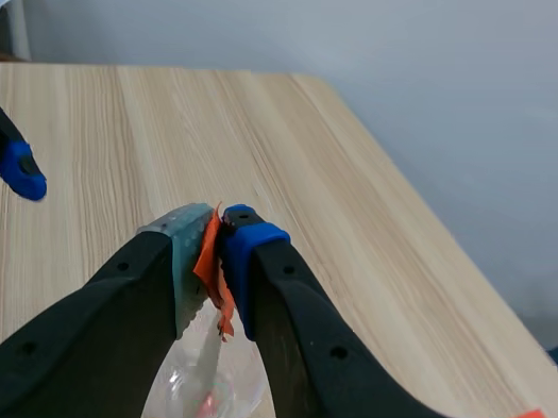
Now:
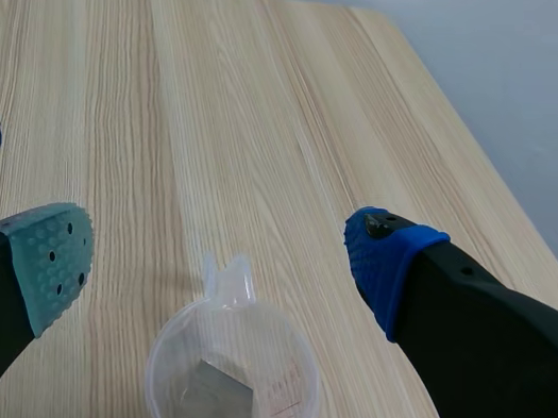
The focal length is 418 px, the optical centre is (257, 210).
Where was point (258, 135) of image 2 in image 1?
[220, 183]
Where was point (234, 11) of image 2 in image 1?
[192, 83]
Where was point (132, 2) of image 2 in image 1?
[105, 82]
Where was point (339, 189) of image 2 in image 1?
[290, 222]
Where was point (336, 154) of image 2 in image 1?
[286, 194]
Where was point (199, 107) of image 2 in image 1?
[168, 165]
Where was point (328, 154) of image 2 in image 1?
[280, 194]
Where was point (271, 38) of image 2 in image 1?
[225, 104]
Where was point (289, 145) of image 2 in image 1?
[246, 189]
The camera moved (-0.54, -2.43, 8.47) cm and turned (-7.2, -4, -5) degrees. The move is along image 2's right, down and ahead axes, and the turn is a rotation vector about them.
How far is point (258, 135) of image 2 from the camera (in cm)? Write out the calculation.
Match in image 1: (220, 183)
Lens distortion: small
Corrected for the turn = (220, 183) rotated by (7.2, 4, 5) degrees = (254, 128)
Shift in y = 128 - 135 = -7 px, too small to triangulate
Estimated depth ≈ 45.5 cm
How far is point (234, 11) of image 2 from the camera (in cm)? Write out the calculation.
Match in image 1: (192, 83)
Lens distortion: small
Corrected for the turn = (192, 83) rotated by (7.2, 4, 5) degrees = (233, 20)
Shift in y = 20 - 11 = 9 px, too small to triangulate
Estimated depth ≈ 59.6 cm
